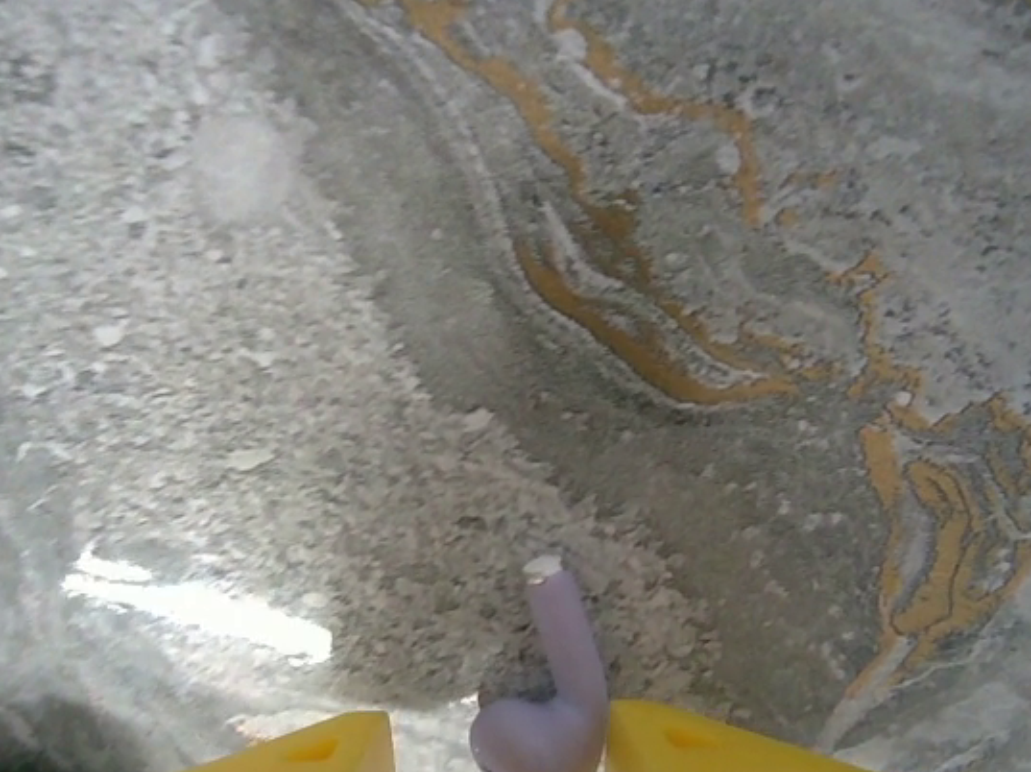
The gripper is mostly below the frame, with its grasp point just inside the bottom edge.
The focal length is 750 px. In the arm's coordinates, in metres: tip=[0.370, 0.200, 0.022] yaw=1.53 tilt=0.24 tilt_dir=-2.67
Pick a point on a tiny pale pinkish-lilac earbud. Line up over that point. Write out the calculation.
Tiny pale pinkish-lilac earbud: at (536, 751)
Spot straight below the gripper: (499, 734)
Error right in the image ≈ 0.004 m
Error up in the image ≈ 0.000 m
Image right, in the arm's axes = (cos(yaw), sin(yaw)) = (cos(1.53), sin(1.53)) = (0.041, 0.999)
Image up, in the arm's axes = (-sin(yaw), cos(yaw)) = (-0.999, 0.041)
Move = error right · image right + error up · image up = 0.004 · (0.041, 0.999) + 0.000 · (-0.999, 0.041) = (0.000, 0.004) m
Goal = tip + move = (0.370, 0.200) + (0.000, 0.004) = (0.370, 0.204) m
Distance to move = √(0.000² + 0.004²) = 0.004 m
Lined up before the move (within 0.02 m)? 0.004 < 0.02, so yes
